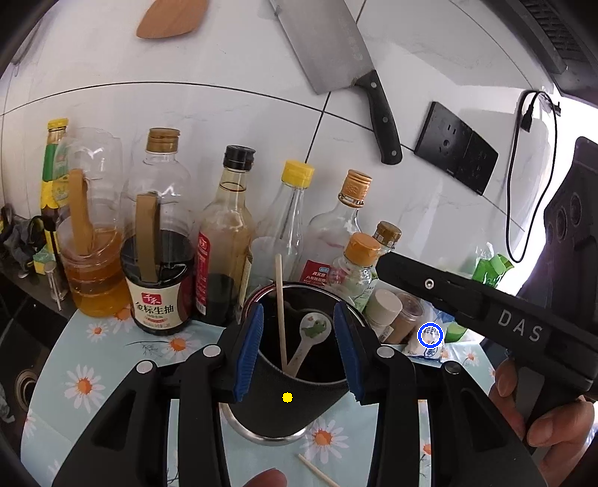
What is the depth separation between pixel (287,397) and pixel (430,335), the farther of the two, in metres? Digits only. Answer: 0.227
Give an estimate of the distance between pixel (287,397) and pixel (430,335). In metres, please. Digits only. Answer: 0.341
